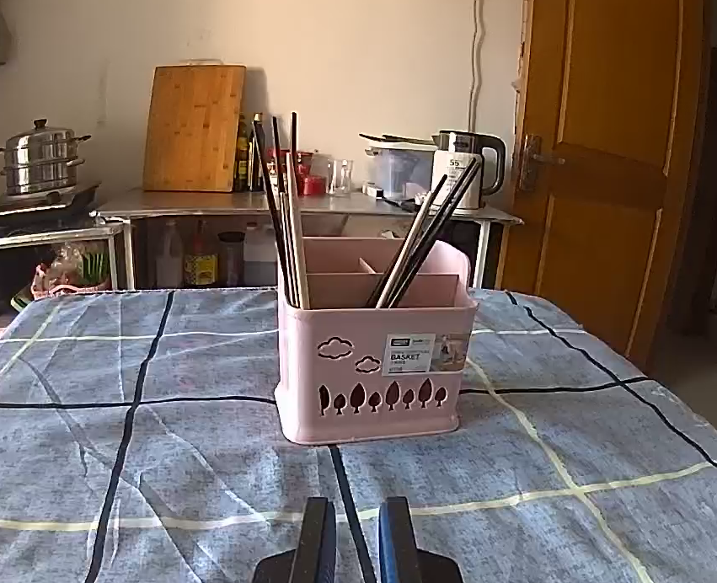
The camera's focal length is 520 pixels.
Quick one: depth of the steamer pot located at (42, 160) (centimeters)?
approximately 128.4 centimeters
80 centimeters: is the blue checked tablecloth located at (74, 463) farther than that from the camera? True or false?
false
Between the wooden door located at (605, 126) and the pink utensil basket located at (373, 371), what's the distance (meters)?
approximately 1.570 meters
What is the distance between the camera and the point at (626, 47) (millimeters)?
approximately 1483 millimeters
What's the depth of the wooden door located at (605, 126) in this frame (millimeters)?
approximately 1564 millimeters
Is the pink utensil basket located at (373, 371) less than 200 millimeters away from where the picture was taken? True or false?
false
